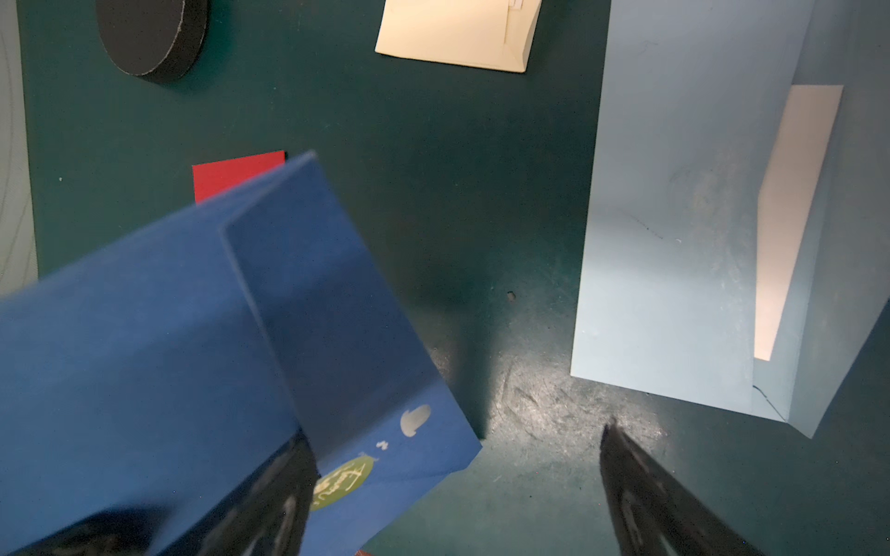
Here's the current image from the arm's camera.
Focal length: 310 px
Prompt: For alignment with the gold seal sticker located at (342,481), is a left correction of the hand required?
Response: Yep

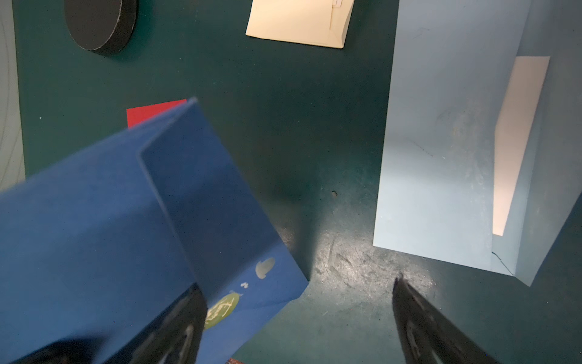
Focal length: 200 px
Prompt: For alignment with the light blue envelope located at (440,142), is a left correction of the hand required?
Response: Nope

